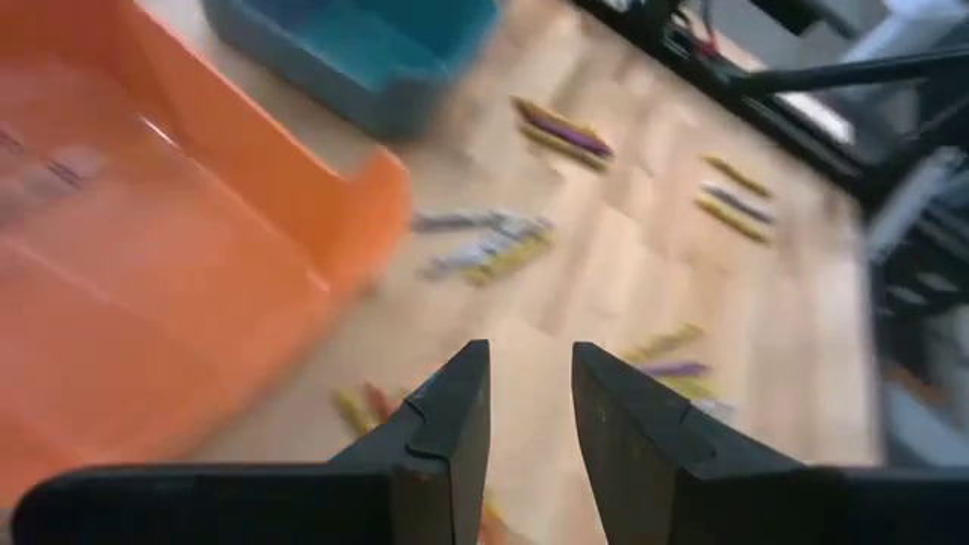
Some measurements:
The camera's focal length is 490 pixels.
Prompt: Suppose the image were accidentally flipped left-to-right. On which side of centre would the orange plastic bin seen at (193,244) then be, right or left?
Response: right

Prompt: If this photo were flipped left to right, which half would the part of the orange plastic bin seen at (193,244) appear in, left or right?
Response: right

